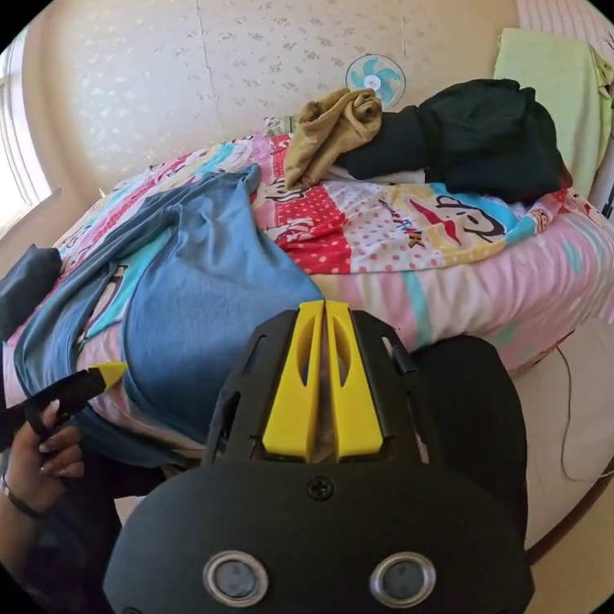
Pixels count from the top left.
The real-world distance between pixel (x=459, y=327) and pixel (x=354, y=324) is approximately twenty-two centimetres.
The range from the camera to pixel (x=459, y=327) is twenty-four centimetres.
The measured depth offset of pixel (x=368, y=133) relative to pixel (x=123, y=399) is sixteen centimetres.
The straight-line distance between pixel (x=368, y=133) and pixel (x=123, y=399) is sixty-one centimetres.
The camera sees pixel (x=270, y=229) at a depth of thirty-five centimetres.
